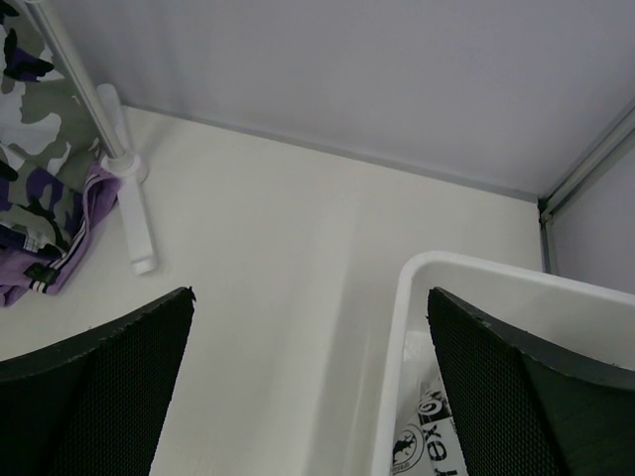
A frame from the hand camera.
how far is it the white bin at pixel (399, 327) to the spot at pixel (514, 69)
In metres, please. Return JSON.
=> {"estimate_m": 0.386}
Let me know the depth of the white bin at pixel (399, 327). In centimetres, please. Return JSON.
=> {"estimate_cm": 31.3}
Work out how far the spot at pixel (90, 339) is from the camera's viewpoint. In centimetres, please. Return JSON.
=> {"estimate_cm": 9.3}
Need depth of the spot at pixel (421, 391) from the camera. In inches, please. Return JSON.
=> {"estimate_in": 17.0}
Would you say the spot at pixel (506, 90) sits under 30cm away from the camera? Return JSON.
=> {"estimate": false}
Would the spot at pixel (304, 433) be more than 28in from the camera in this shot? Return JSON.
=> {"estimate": false}
